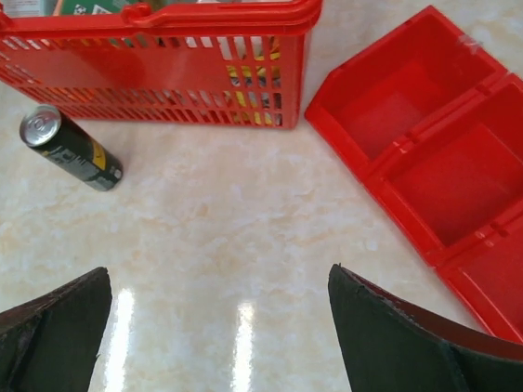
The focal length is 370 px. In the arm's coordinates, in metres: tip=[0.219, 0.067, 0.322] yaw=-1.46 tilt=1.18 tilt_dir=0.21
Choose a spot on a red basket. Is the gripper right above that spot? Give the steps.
Red basket: pixel (180, 63)
Where the gripper would land: (281, 315)
Offset right in the picture ~ -0.078 m
Offset up in the picture ~ 0.237 m
Picture right, in the arm's axes = (cos(yaw), sin(yaw)) = (cos(-1.46), sin(-1.46)) = (0.111, -0.994)
Picture up, in the arm's axes = (-sin(yaw), cos(yaw)) = (0.994, 0.111)
Move = offset right * picture right + offset up * picture up = -0.078 * (0.111, -0.994) + 0.237 * (0.994, 0.111) = (0.227, 0.104) m
Target = tip + move = (0.219, 0.067) + (0.227, 0.104) = (0.446, 0.171) m
Distance to move = sqrt(0.227**2 + 0.104**2) = 0.250 m
Lined up (within 0.02 m)? 0.250 >= 0.02, so no
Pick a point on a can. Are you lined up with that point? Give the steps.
Can: pixel (46, 130)
Where the gripper would land: (281, 315)
Offset right in the picture ~ -0.242 m
Offset up in the picture ~ 0.195 m
Picture right, in the arm's axes = (cos(yaw), sin(yaw)) = (cos(-1.46), sin(-1.46)) = (0.111, -0.994)
Picture up, in the arm's axes = (-sin(yaw), cos(yaw)) = (0.994, 0.111)
Move = offset right * picture right + offset up * picture up = -0.242 * (0.111, -0.994) + 0.195 * (0.994, 0.111) = (0.167, 0.262) m
Target = tip + move = (0.219, 0.067) + (0.167, 0.262) = (0.386, 0.329) m
Distance to move = sqrt(0.167**2 + 0.262**2) = 0.311 m
Lined up (within 0.02 m)? 0.311 >= 0.02, so no
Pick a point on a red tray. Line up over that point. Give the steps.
Red tray: pixel (443, 190)
Where the gripper would land: (281, 315)
Offset right in the picture ~ 0.199 m
Offset up in the picture ~ 0.141 m
Picture right, in the arm's axes = (cos(yaw), sin(yaw)) = (cos(-1.46), sin(-1.46)) = (0.111, -0.994)
Picture up, in the arm's axes = (-sin(yaw), cos(yaw)) = (0.994, 0.111)
Move = offset right * picture right + offset up * picture up = 0.199 * (0.111, -0.994) + 0.141 * (0.994, 0.111) = (0.162, -0.182) m
Target = tip + move = (0.219, 0.067) + (0.162, -0.182) = (0.381, -0.115) m
Distance to move = sqrt(0.162**2 + (-0.182)**2) = 0.244 m
Already lined up (within 0.02 m)? 0.244 >= 0.02, so no
